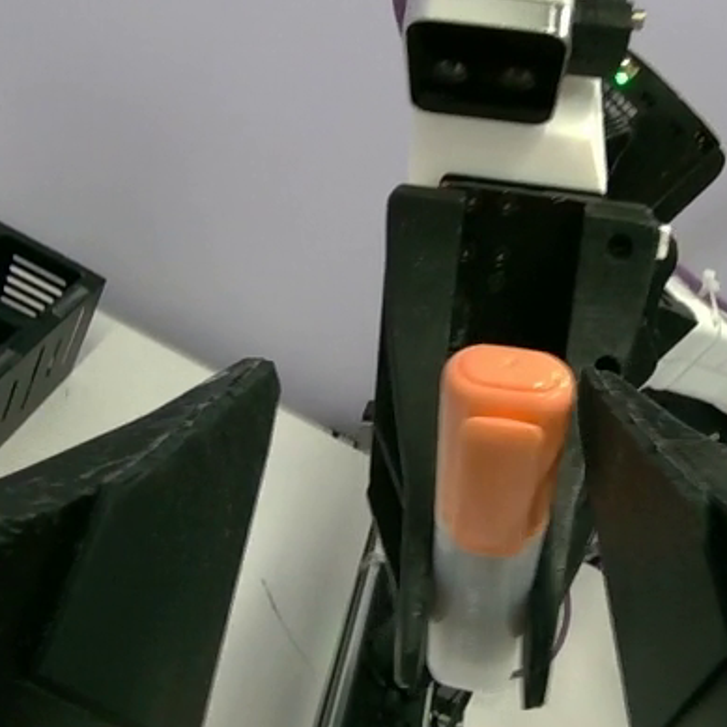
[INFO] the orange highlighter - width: 0.8 in
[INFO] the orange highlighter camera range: 4.7 in
